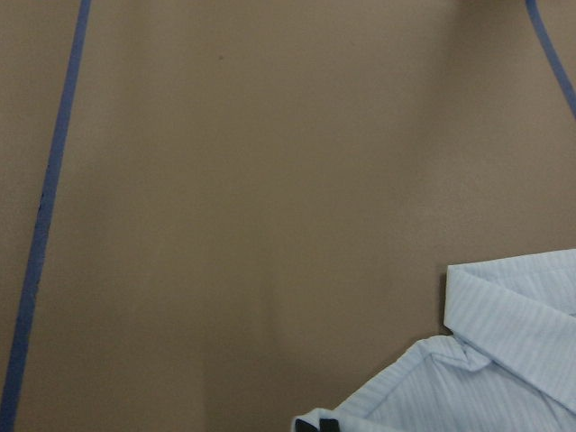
Along the viewing direction, how far away is point (501, 62) (m)?
=> 0.346 metres.
What depth would a depth sensor at the camera report for point (68, 171) (m)?
=> 0.299 metres.
depth from camera for point (175, 177)
I need it in m.
=> 0.297 metres.
What is the direct line distance between point (68, 171) and point (571, 32) (m)?
=> 0.427 metres.
i need the depth for point (103, 212)
I need it in m.
=> 0.285 metres.
camera to point (67, 302) distance pls
I need it in m.
=> 0.258 metres.
Tell me the distance from the camera to point (571, 32). I need it in m.
=> 0.362 metres.
